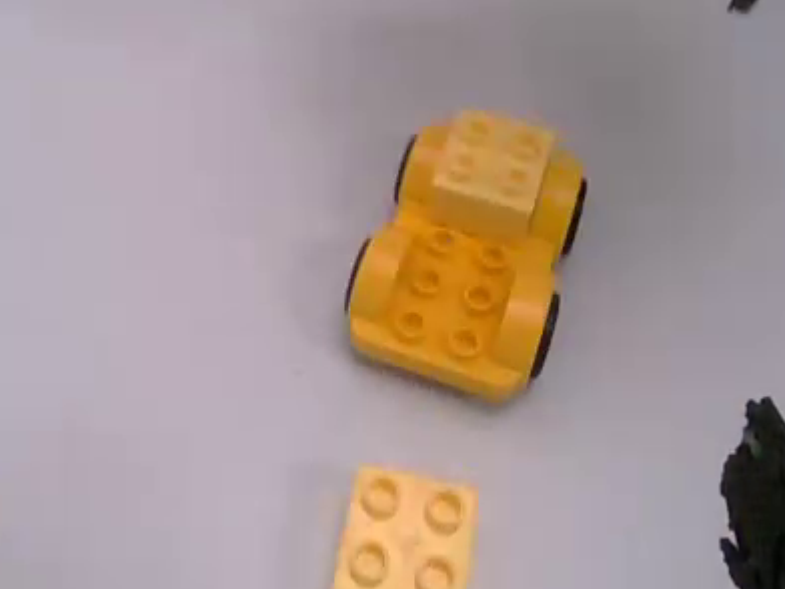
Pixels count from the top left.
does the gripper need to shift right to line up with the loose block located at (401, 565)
Yep.

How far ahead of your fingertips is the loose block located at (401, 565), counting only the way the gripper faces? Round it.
0.06 m.

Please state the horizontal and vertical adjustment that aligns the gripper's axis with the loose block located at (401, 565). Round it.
0.02 m right, 0.09 m down.

